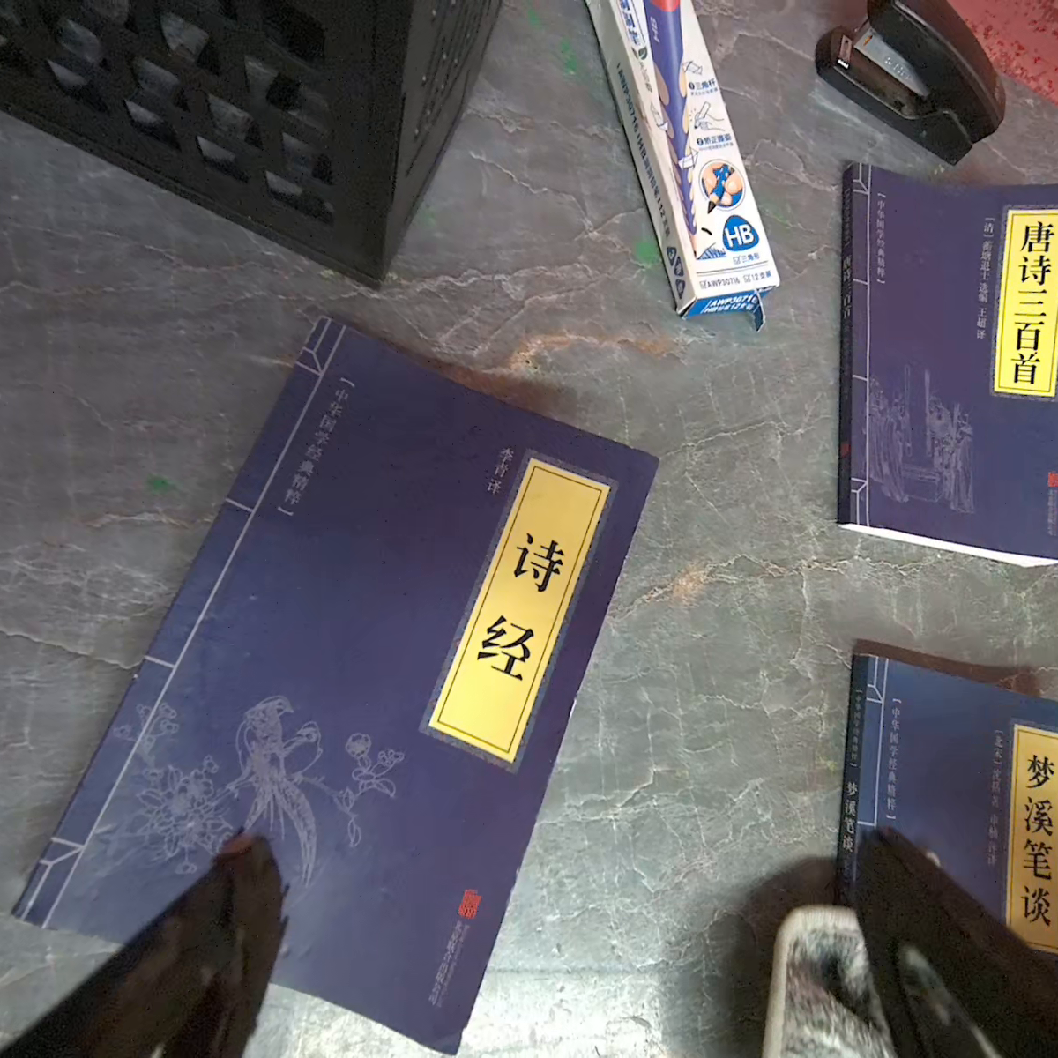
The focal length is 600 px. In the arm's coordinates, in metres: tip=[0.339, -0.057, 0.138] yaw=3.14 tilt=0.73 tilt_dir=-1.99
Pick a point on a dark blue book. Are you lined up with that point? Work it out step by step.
Dark blue book: pixel (343, 714)
Going straight down, the gripper lands at: (460, 753)
Offset right in the picture ≈ -0.036 m
Offset up in the picture ≈ 0.012 m
Picture right, in the arm's axes = (cos(yaw), sin(yaw)) = (cos(3.14), sin(3.14)) = (-1.000, 0.002)
Picture up, in the arm's axes = (-sin(yaw), cos(yaw)) = (-0.002, -1.000)
Move = offset right * picture right + offset up * picture up = -0.036 * (-1.000, 0.002) + 0.012 * (-0.002, -1.000) = (0.036, -0.012) m
Goal = tip + move = (0.339, -0.057) + (0.036, -0.012) = (0.375, -0.069) m
Distance to move = sqrt(0.036^2 + (-0.012)^2) = 0.038 m
Lined up (within 0.02 m)? 0.038 >= 0.02, so no
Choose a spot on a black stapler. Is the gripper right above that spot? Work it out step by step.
Black stapler: pixel (907, 63)
Going straight down, the gripper lands at: (460, 753)
Offset right in the picture ≈ 0.228 m
Offset up in the picture ≈ 0.316 m
Picture right, in the arm's axes = (cos(yaw), sin(yaw)) = (cos(3.14), sin(3.14)) = (-1.000, 0.002)
Picture up, in the arm's axes = (-sin(yaw), cos(yaw)) = (-0.002, -1.000)
Move = offset right * picture right + offset up * picture up = 0.228 * (-1.000, 0.002) + 0.316 * (-0.002, -1.000) = (-0.229, -0.316) m
Goal = tip + move = (0.339, -0.057) + (-0.229, -0.316) = (0.110, -0.373) m
Distance to move = sqrt((-0.229)^2 + (-0.316)^2) = 0.390 m
Lined up (within 0.02 m)? 0.390 >= 0.02, so no
